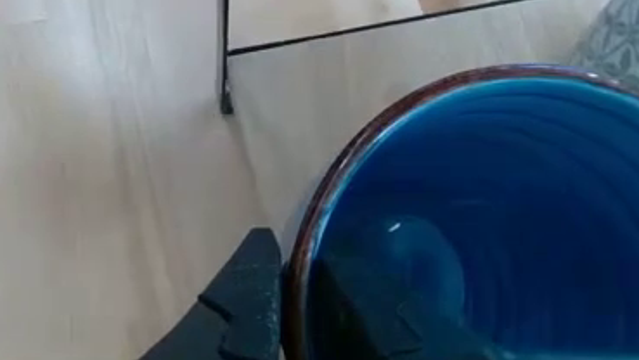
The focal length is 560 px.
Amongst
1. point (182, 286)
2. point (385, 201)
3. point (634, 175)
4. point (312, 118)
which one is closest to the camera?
point (634, 175)

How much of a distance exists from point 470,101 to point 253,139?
10.9 cm

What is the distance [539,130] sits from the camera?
0.387 feet

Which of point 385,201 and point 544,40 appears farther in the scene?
point 544,40

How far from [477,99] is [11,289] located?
200 millimetres

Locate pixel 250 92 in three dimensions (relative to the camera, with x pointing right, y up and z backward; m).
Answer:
(-0.026, 0.033, -0.208)

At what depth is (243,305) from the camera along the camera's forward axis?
7.3 cm

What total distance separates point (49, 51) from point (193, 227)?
10.6 centimetres

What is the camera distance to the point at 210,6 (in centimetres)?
26.1

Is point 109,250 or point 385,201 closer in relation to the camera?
point 385,201

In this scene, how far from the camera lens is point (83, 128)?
0.24m

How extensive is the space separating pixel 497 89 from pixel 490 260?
0.171ft

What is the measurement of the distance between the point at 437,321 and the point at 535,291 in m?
0.07

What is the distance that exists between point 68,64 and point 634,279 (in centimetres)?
22.6

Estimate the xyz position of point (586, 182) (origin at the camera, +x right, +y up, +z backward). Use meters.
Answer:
(0.053, 0.000, -0.123)

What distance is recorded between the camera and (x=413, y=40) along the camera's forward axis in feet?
0.74

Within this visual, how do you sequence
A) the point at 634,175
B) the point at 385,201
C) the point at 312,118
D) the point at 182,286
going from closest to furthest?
the point at 634,175 < the point at 385,201 < the point at 312,118 < the point at 182,286

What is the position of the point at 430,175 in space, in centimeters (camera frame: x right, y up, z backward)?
(2.5, 0.1, -13.3)

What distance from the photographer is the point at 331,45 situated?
0.22 m

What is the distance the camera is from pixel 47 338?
0.712 ft

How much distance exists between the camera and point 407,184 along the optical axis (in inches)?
5.34

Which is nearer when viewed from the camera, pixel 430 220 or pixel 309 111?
pixel 430 220

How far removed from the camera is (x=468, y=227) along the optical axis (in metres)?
0.14
